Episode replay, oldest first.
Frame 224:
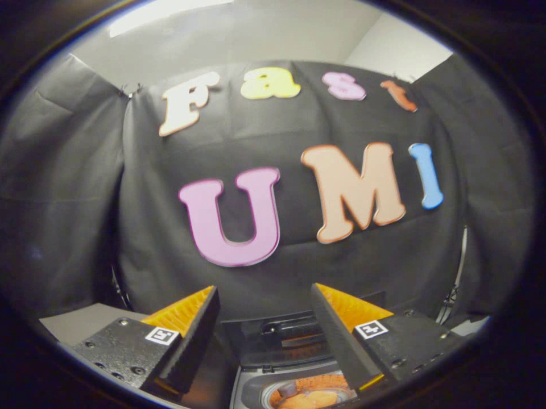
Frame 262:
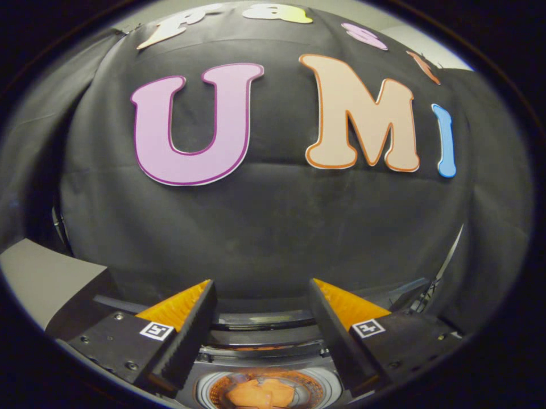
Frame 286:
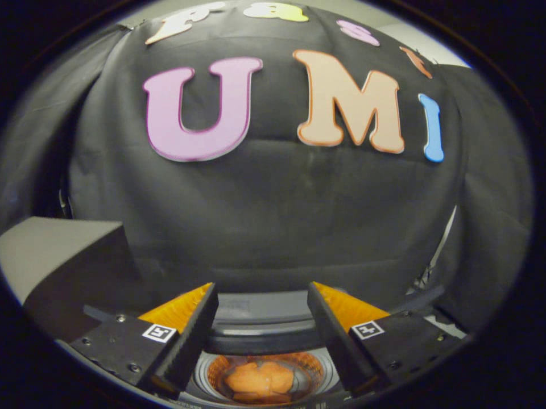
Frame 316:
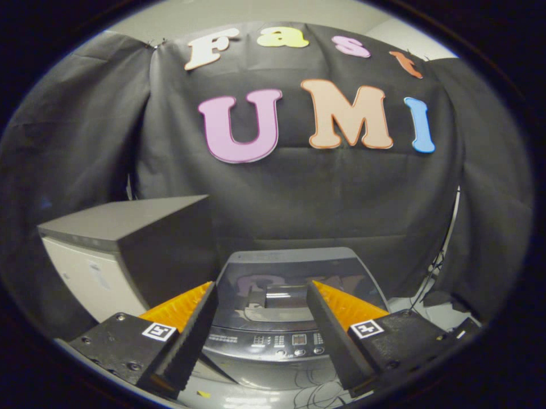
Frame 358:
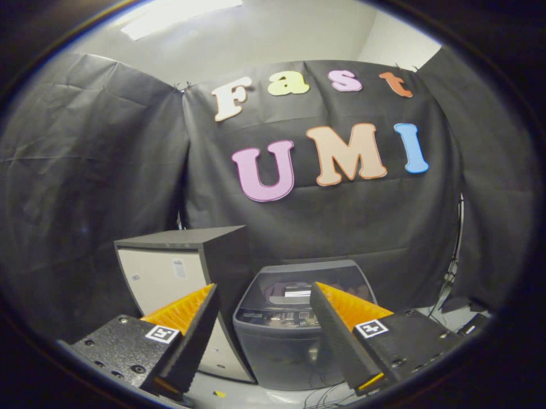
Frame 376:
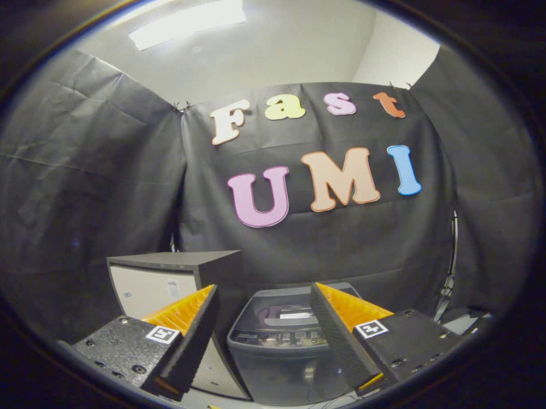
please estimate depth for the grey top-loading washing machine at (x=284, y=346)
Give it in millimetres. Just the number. 288
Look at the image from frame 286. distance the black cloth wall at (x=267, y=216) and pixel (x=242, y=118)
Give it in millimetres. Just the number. 262
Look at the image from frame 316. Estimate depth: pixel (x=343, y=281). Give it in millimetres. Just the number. 392
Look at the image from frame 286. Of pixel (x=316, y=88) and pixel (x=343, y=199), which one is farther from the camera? pixel (x=343, y=199)
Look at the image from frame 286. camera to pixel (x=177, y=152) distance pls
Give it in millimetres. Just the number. 371
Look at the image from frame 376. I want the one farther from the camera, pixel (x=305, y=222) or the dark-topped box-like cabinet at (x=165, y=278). pixel (x=305, y=222)
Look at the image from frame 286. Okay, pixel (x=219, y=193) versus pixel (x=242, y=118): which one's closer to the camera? pixel (x=242, y=118)
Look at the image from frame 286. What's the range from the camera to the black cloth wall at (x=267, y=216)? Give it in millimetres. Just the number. 438
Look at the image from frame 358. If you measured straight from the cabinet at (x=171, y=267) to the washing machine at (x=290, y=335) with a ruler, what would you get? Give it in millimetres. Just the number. 343
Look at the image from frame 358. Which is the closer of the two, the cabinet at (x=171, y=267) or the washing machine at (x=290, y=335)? washing machine
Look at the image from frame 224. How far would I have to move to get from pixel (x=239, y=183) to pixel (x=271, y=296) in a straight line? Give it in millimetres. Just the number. 386
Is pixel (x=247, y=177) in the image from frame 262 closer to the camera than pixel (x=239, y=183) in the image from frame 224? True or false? True
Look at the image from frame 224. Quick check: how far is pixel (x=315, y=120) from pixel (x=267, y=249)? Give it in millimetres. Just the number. 489
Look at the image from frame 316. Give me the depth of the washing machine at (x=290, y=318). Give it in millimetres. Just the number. 282
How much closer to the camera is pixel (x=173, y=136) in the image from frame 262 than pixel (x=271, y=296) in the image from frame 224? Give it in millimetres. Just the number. 174
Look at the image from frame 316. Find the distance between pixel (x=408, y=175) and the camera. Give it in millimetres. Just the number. 594
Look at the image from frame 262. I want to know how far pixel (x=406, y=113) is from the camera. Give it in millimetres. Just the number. 327
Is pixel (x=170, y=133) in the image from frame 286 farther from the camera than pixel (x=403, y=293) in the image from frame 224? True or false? False
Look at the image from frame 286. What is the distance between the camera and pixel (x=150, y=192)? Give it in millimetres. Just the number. 393
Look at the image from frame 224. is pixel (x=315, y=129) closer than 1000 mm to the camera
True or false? True
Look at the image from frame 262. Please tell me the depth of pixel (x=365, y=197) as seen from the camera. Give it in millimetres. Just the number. 374
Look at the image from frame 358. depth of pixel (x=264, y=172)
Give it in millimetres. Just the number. 845
